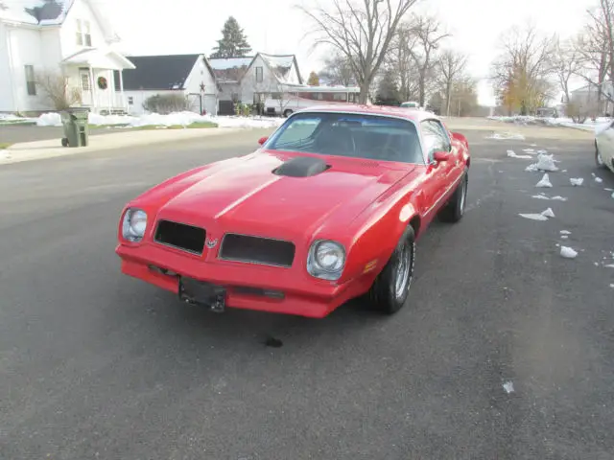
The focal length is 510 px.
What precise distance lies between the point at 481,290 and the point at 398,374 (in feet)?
5.32

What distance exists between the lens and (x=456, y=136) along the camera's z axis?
7.30m

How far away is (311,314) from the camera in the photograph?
9.73ft

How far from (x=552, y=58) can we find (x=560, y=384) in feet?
227

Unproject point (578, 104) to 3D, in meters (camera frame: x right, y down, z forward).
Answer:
(25.09, -11.55, 46.66)

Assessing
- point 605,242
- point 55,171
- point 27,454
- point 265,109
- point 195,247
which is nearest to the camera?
point 27,454

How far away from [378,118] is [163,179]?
19.6 ft

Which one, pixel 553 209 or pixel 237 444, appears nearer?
pixel 237 444

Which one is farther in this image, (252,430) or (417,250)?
(417,250)

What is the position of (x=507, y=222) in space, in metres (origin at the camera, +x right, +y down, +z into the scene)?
(2.60, -0.09, 6.54)

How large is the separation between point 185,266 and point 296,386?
0.98 m

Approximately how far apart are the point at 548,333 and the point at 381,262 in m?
1.29

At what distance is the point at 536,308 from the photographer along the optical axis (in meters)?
3.90

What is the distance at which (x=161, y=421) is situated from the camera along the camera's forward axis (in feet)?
8.09

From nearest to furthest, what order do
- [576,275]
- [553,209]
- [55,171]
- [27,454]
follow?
1. [27,454]
2. [576,275]
3. [553,209]
4. [55,171]

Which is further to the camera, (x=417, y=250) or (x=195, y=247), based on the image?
(x=417, y=250)

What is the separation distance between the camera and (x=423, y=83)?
78250 mm

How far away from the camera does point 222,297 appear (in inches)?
119

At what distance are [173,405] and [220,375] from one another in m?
0.35

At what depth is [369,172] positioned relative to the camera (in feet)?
13.6

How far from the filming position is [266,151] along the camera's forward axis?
4.96 meters

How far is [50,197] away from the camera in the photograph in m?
7.86

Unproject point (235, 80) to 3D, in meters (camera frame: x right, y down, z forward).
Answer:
(-8.07, -16.85, 57.12)
